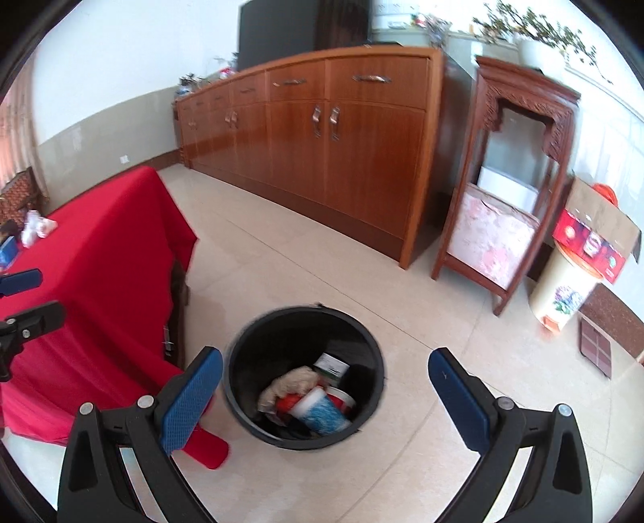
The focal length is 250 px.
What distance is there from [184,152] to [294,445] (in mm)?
2648

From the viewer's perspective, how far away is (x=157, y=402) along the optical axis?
6.2 cm

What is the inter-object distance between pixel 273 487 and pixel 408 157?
0.930 m

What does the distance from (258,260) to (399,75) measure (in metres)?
0.815

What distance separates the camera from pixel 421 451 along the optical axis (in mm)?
421

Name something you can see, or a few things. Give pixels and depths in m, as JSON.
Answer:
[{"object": "carved wooden stand", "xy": [519, 168], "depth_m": 0.704}, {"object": "black bin", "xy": [237, 374], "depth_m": 0.358}]

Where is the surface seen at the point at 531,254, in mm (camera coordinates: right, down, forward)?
(612, -68, 538)

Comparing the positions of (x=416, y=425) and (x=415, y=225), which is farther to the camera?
(x=415, y=225)

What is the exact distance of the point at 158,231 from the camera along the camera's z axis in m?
0.505

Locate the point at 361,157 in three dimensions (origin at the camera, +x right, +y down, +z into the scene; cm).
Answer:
(12.7, -41.8, 78.4)

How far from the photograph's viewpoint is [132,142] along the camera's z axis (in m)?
1.764

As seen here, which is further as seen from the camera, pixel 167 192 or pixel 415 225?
pixel 415 225

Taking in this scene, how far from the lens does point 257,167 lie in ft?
4.058

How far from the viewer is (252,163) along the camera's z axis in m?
1.248

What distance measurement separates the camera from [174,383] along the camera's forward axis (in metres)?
0.073

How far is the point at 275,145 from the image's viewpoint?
105.4cm

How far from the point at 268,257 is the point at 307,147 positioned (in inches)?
19.06

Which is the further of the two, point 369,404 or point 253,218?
point 253,218
